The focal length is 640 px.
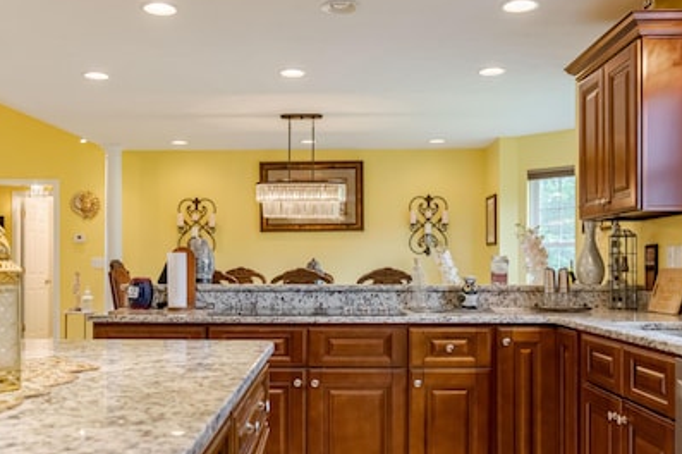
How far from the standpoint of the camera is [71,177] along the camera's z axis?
7.27m

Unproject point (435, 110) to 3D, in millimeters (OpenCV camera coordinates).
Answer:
(797, -978, 5505)

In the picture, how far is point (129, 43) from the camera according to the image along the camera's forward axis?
372 cm

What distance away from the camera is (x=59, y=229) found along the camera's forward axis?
23.8 ft

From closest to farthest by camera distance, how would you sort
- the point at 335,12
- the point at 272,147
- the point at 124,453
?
the point at 124,453, the point at 335,12, the point at 272,147

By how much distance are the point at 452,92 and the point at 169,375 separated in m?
3.90

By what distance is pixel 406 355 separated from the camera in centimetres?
310

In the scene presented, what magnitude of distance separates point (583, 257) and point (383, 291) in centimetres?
109

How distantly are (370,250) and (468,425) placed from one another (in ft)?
14.7

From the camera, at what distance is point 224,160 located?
7.55m

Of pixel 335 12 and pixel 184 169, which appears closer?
pixel 335 12

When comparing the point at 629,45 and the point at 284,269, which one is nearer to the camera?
the point at 629,45

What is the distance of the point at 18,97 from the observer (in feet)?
16.0

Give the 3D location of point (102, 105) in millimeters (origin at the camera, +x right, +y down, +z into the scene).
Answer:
(-1937, -979, 5219)

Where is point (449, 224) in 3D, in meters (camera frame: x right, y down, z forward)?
(1.25, -0.03, 7.50)

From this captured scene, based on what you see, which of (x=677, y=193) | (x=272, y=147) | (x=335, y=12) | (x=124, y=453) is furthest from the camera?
(x=272, y=147)

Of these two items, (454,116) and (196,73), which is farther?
(454,116)

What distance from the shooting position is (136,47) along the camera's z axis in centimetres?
378

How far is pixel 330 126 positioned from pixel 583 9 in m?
3.18

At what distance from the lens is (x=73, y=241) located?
7274 mm

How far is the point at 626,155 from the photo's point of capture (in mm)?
2887

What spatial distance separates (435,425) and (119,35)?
2.67 meters

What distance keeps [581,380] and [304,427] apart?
50.5 inches
